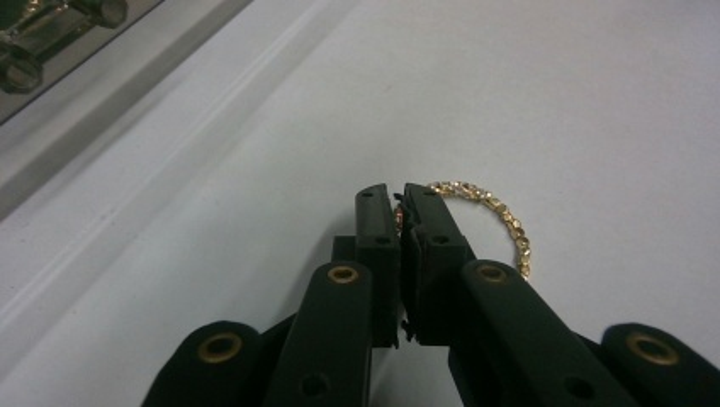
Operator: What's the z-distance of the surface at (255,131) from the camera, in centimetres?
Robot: 13.1 cm
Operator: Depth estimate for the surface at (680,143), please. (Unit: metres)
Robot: 0.132 m
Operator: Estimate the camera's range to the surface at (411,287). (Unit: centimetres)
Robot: 8.1 cm
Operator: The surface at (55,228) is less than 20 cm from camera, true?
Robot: yep
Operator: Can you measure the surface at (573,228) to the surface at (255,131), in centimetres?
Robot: 11.1 cm
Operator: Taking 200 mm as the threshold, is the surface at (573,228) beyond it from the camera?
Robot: nope
